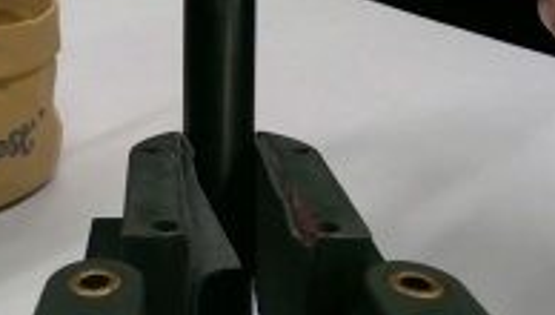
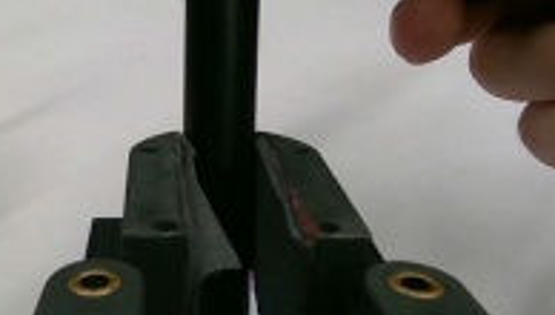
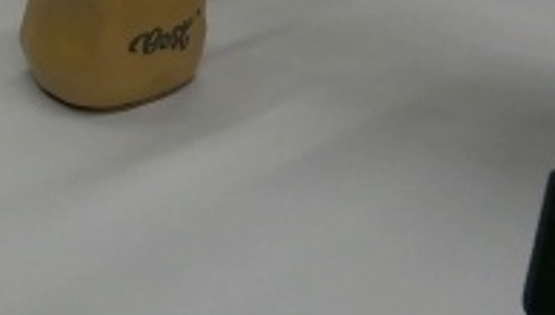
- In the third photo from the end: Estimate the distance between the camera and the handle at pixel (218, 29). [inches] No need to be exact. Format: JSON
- {"estimate_in": 4}
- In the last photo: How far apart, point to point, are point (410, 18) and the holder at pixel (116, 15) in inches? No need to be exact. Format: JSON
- {"estimate_in": 9}
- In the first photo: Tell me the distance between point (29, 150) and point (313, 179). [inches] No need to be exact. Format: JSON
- {"estimate_in": 7}
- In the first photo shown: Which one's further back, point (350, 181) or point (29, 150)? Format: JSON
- {"estimate": "point (350, 181)"}
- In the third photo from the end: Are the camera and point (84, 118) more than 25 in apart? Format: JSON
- {"estimate": false}
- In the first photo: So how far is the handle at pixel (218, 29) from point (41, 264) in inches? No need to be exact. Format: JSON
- {"estimate_in": 6}
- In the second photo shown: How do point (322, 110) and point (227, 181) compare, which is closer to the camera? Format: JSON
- {"estimate": "point (227, 181)"}
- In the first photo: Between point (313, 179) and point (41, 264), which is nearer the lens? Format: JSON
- {"estimate": "point (313, 179)"}
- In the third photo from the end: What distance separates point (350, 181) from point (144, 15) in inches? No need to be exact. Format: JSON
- {"estimate_in": 9}
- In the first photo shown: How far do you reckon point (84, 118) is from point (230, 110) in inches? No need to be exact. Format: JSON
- {"estimate_in": 9}
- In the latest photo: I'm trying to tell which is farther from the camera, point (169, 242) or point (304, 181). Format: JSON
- {"estimate": "point (304, 181)"}
